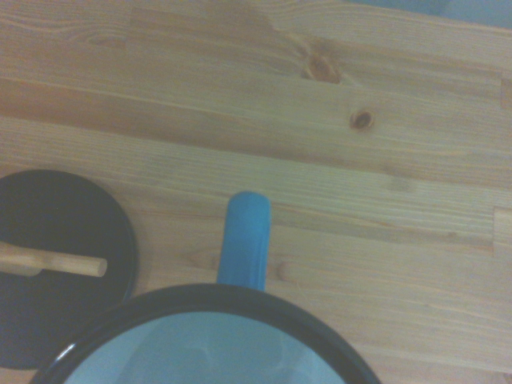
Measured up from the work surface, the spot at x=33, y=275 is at 0.9 inches.
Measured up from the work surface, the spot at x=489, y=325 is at 0.0 inches.
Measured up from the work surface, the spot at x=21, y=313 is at 0.7 inches.
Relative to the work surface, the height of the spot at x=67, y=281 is 0.7 inches.
